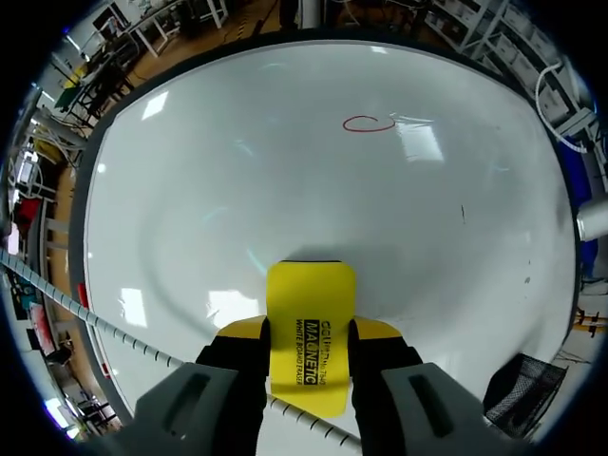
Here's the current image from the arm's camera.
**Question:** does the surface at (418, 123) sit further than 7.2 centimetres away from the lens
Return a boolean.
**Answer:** true

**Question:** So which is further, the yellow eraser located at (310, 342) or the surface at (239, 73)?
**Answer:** the surface at (239, 73)

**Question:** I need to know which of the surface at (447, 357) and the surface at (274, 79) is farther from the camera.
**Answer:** the surface at (274, 79)

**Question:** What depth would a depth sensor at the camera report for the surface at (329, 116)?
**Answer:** 15 centimetres

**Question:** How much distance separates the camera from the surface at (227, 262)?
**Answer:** 13 centimetres

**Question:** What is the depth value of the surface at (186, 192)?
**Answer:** 14 centimetres

